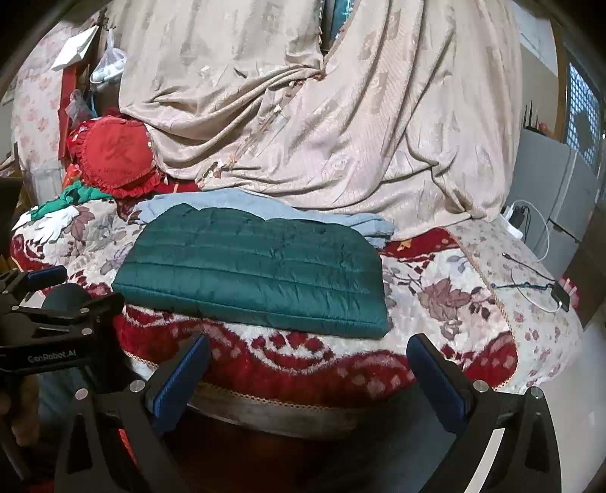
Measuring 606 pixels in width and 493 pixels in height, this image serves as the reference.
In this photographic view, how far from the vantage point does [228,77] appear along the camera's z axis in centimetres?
61.5

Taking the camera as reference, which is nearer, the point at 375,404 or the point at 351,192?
the point at 375,404

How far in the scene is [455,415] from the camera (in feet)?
0.19

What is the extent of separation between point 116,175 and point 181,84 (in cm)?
44.2

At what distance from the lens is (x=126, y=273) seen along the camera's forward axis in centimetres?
31.1

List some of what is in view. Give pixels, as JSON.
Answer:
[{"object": "phone", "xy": [561, 296]}]

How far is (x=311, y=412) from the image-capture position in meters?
0.29

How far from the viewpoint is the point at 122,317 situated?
1.047 feet

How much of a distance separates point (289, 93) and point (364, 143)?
0.998ft

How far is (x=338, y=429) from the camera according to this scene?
11.81 inches

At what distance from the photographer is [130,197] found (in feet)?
2.02

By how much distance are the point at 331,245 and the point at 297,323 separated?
156 mm

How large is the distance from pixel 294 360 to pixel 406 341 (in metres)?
0.18

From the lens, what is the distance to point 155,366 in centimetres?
30.3

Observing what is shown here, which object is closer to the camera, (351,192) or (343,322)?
(343,322)

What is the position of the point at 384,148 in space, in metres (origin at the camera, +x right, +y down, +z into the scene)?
(0.230, -0.347, 0.586)

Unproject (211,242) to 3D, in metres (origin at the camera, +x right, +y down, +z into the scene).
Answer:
(-0.147, -0.040, 0.347)
